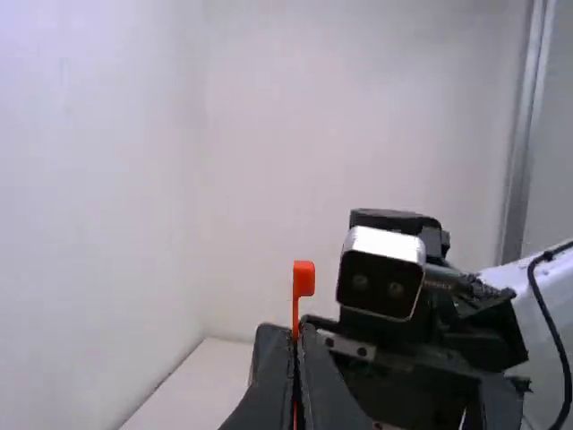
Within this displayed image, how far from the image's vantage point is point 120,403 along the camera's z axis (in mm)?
681

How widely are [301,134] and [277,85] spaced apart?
141 mm

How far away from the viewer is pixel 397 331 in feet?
0.686

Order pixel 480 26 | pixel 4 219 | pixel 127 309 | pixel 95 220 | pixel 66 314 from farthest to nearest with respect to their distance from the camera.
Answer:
1. pixel 480 26
2. pixel 127 309
3. pixel 95 220
4. pixel 66 314
5. pixel 4 219

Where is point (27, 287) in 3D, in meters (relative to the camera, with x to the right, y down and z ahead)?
(-0.370, 0.095, 0.480)

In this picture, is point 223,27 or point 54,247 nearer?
point 54,247

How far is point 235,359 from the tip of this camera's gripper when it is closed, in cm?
91.0

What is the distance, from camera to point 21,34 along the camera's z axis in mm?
457

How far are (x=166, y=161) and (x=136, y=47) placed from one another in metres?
0.239

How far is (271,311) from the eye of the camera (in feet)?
3.256

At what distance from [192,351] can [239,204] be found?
16.69 inches

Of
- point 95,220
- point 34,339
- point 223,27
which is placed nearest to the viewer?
point 34,339

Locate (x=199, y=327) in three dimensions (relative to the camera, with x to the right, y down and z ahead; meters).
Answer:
(-0.275, 0.315, 1.007)

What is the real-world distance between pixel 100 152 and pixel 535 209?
3.017 ft

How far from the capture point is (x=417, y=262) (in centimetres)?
16.6

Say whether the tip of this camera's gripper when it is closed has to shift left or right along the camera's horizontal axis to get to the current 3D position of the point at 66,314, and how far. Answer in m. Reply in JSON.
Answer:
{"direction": "left", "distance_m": 0.360}

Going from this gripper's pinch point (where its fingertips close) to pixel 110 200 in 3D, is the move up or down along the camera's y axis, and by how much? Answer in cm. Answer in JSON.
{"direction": "up", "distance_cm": 6.7}

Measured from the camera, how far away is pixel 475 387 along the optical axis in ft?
0.590

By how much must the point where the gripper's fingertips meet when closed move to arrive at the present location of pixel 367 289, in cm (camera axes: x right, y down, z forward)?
(3.7, 0.2, 8.4)

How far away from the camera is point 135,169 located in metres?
0.694

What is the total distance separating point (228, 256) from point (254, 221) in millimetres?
129

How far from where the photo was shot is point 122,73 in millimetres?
641

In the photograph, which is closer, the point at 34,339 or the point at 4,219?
the point at 4,219

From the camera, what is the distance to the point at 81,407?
58.4 centimetres

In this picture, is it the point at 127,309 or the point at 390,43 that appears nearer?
the point at 127,309

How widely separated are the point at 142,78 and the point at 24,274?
430mm

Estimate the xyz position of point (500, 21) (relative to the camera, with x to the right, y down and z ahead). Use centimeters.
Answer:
(46.9, -44.6, 78.6)
